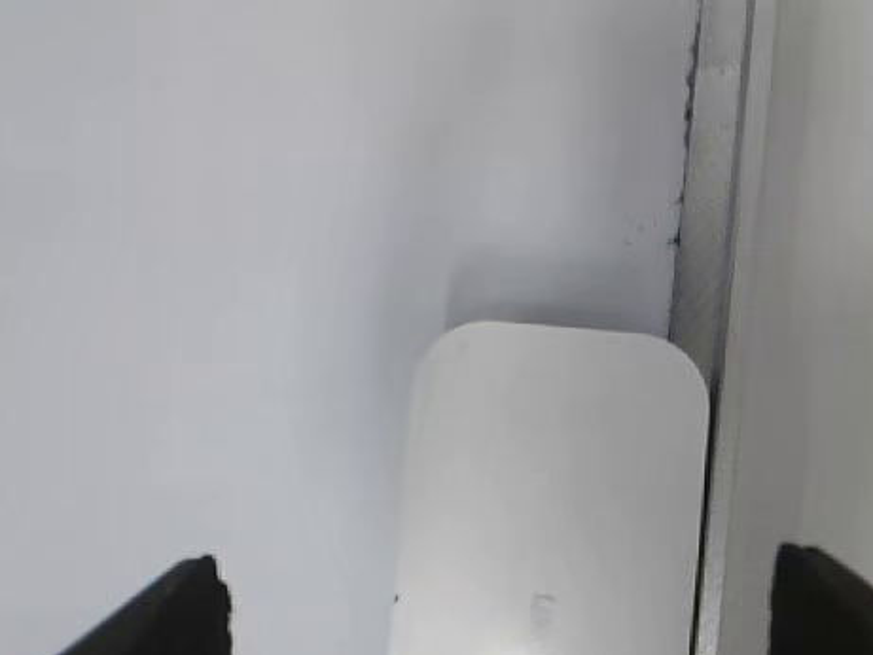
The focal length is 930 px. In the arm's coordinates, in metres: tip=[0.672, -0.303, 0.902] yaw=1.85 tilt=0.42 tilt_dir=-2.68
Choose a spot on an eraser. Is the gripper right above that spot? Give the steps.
Eraser: at (544, 623)
Spot straight below the gripper: (519, 525)
Offset right in the image ≈ 0.005 m
Offset up in the image ≈ -0.022 m
Image right, in the arm's axes = (cos(yaw), sin(yaw)) = (cos(1.85), sin(1.85)) = (-0.276, 0.961)
Image up, in the arm's axes = (-sin(yaw), cos(yaw)) = (-0.961, -0.276)
Move = offset right × image right + offset up × image up = 0.005 × (-0.276, 0.961) + (-0.022) × (-0.961, -0.276) = (0.020, 0.011) m
New position = tip + move = (0.672, -0.303) + (0.020, 0.011) = (0.692, -0.292) m
Length of the move = √(0.020² + 0.011²) = 0.023 m
Lined up (within 0.02 m)? 0.023 ≥ 0.02, so no
